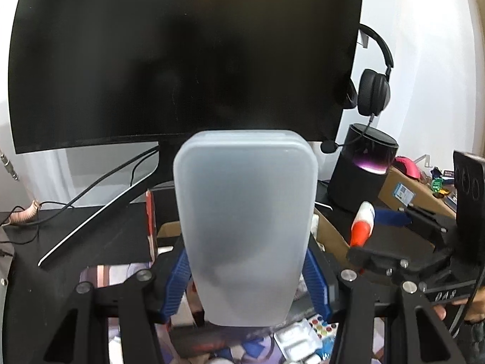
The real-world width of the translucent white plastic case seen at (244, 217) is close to 55 millimeters.
